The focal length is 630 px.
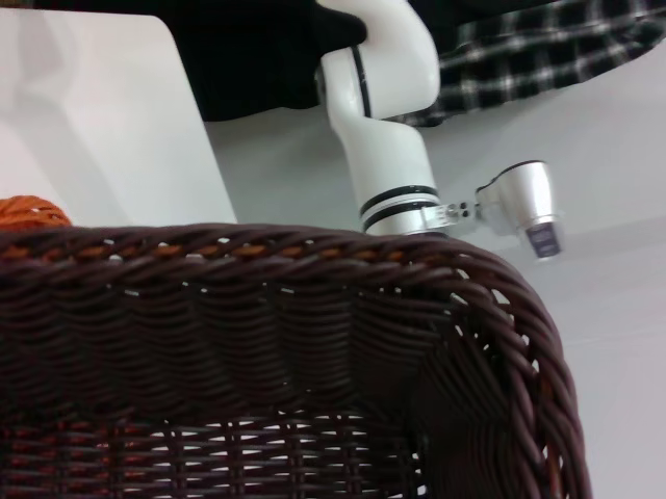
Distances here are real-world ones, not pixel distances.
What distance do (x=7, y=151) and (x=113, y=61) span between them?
6.98 inches

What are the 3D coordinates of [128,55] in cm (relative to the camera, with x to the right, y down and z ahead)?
(-21.4, -19.8, 64.3)

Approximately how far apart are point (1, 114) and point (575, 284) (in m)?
0.924

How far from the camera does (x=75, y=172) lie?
1.789 ft

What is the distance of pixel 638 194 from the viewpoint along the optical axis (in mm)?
1106

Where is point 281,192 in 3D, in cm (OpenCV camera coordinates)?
(-11.0, -10.9, 117.8)

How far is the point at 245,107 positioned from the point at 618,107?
618 mm

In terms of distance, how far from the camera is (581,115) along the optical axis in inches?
41.68

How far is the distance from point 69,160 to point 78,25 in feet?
0.444

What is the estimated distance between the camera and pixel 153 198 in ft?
2.105

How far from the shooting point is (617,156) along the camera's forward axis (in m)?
1.085

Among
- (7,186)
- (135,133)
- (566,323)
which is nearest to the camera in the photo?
(7,186)

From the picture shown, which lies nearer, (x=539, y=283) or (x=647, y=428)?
(x=647, y=428)

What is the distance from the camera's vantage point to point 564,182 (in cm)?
111.9

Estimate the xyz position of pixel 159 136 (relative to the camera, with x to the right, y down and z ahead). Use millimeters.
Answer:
(-190, -121, 669)

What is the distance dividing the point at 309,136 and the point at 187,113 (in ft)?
1.335

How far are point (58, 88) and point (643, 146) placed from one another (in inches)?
36.13

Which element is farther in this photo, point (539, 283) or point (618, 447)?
point (539, 283)

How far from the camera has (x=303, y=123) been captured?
1.104 metres

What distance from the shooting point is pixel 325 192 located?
1.149m

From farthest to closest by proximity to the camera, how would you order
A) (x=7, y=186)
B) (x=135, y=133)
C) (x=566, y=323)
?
1. (x=566, y=323)
2. (x=135, y=133)
3. (x=7, y=186)

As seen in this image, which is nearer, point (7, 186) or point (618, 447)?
point (7, 186)

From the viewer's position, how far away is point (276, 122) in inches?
43.93
